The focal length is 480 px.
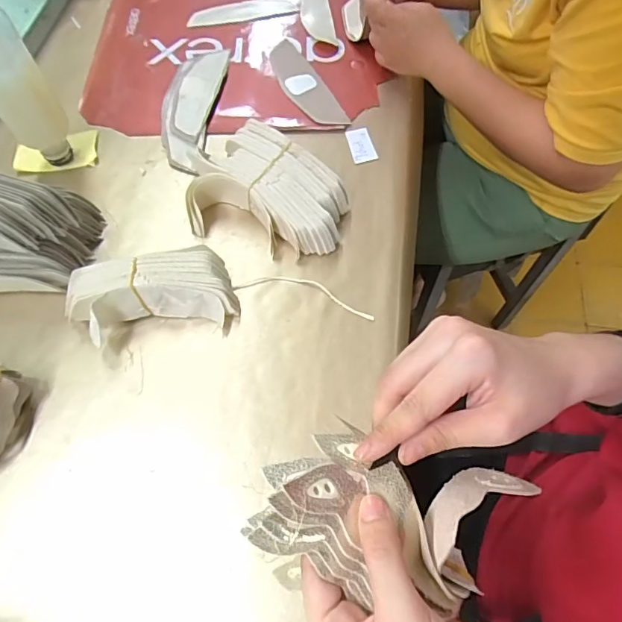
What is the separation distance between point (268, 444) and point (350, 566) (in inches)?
7.54

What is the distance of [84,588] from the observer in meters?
0.379

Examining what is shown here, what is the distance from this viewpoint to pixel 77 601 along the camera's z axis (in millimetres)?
375

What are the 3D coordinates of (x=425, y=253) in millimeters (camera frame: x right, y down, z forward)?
(178, -90, 737)

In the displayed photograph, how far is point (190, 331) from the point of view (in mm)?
469

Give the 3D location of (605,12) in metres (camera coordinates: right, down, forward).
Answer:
(0.251, -0.254, 0.405)

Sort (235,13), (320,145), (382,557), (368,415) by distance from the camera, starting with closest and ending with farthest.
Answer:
(382,557) → (368,415) → (320,145) → (235,13)

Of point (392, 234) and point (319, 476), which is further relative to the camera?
point (392, 234)

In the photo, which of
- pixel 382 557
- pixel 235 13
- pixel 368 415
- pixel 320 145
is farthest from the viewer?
pixel 235 13

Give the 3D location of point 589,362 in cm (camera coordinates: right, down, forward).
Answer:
(16.7, 3.1, 28.5)

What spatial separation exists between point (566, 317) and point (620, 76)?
931 millimetres

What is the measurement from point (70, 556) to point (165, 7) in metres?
0.711

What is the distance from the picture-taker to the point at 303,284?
1.604 ft

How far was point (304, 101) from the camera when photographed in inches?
23.65

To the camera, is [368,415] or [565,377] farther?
[368,415]

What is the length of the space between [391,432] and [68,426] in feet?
1.043

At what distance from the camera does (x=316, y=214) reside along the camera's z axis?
0.482 m

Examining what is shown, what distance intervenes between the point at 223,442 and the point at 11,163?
40.6 cm

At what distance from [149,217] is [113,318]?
0.438 ft

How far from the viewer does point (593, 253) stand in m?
1.321

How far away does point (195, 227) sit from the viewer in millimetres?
514

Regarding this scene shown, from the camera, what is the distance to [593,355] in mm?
290

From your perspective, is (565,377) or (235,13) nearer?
(565,377)
